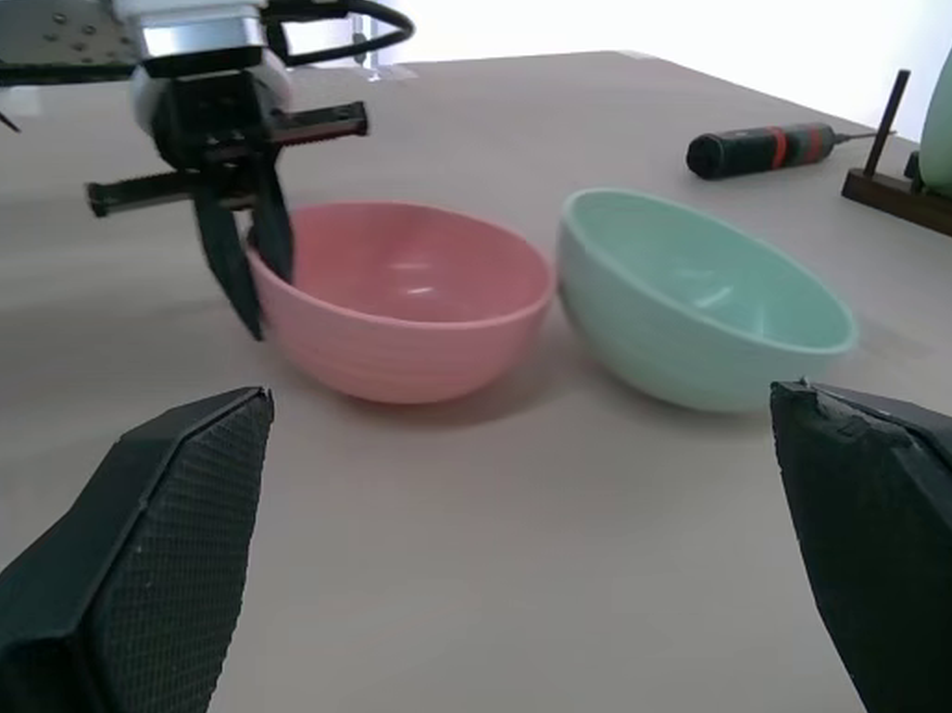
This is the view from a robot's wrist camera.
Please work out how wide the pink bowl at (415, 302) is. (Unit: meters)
0.115 meters
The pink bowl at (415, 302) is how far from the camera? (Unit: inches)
14.2 inches
